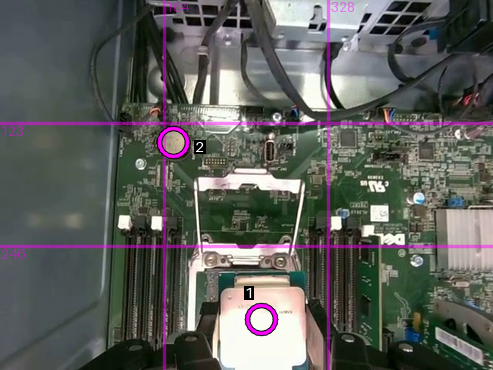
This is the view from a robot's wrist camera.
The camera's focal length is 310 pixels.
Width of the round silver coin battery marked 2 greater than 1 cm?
Yes
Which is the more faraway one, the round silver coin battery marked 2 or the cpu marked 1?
The round silver coin battery
